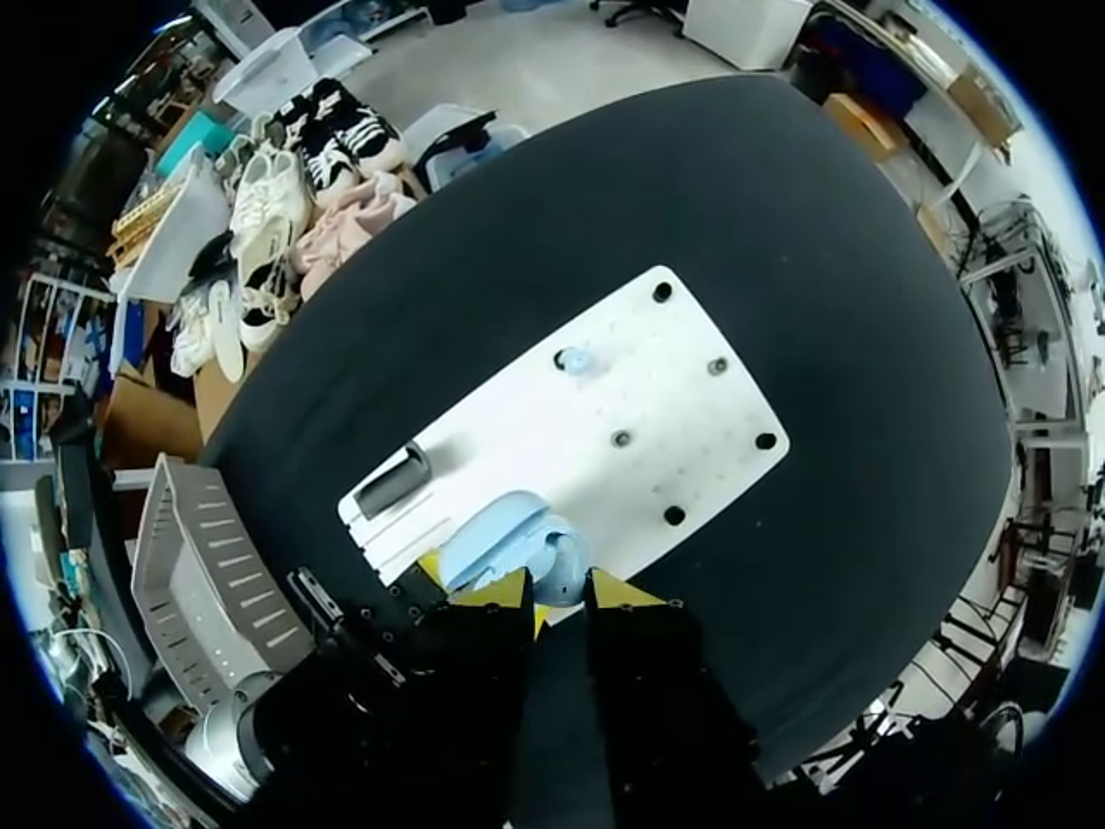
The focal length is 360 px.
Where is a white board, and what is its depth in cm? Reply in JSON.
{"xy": [536, 430], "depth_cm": 22.9}
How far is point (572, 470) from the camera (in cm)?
22.7
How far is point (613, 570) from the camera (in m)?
0.23
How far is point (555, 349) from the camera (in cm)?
22.9
